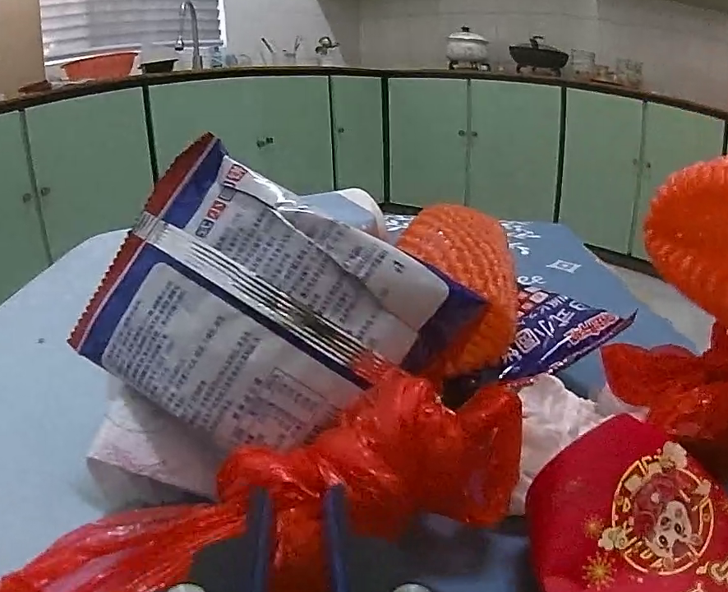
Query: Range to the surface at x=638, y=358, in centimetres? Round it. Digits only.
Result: 19
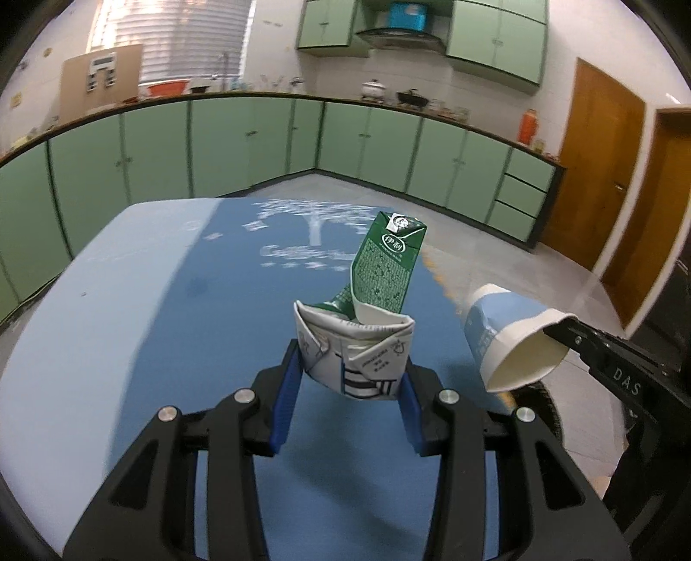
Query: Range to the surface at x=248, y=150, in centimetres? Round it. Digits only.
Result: 165
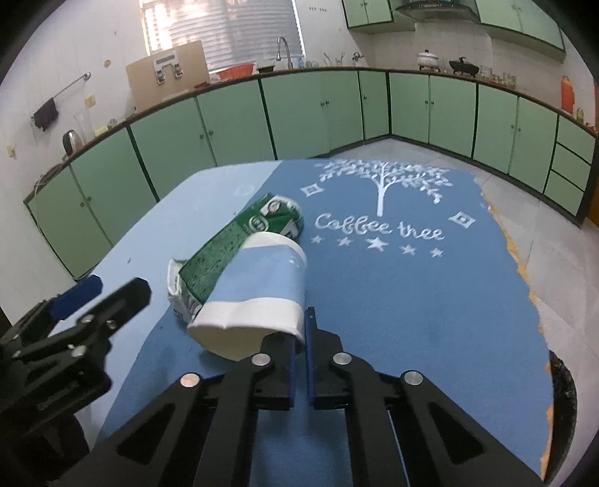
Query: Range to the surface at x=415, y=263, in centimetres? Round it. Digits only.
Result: 18
